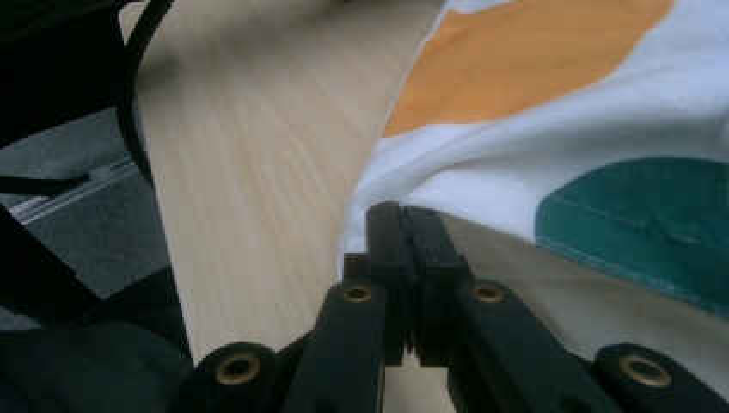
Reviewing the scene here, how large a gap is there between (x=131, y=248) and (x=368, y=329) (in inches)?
39.29

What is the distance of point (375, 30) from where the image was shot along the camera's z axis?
0.249m

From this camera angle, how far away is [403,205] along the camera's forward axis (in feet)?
0.368

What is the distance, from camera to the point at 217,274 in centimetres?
16.1

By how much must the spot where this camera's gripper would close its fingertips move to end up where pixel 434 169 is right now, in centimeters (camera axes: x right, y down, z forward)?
(1.3, -1.8, 0.3)

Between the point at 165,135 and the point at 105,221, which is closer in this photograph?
the point at 165,135

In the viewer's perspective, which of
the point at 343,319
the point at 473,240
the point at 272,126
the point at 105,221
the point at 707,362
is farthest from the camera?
the point at 105,221

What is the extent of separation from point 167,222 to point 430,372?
0.460 feet

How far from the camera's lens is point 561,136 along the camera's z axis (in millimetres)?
91

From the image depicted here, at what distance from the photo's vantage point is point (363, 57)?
233 millimetres

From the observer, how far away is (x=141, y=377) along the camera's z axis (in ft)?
0.747

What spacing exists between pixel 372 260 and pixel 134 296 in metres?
0.311

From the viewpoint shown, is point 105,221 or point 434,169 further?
point 105,221

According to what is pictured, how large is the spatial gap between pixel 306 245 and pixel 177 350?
0.151m

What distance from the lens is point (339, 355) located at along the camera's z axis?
0.056m

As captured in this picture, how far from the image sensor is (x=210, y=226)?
0.580 feet

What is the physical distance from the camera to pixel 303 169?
187 millimetres

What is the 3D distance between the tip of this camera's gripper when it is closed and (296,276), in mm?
60

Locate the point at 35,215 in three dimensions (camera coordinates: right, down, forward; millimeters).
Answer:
(-876, 26, 989)

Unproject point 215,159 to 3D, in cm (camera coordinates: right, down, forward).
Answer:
(-8.0, -2.5, 20.2)

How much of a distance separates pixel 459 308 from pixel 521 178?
0.049m

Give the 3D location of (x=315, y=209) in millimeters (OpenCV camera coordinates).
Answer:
(-22, 1, 172)

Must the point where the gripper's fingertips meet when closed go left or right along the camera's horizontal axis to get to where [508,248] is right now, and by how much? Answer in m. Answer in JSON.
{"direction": "right", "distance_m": 0.045}

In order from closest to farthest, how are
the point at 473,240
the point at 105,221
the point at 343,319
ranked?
the point at 343,319 → the point at 473,240 → the point at 105,221

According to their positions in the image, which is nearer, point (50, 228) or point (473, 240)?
point (473, 240)

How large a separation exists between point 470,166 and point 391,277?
0.157 feet

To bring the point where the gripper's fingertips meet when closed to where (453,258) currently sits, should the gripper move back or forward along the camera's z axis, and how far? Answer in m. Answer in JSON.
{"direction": "back", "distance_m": 0.034}
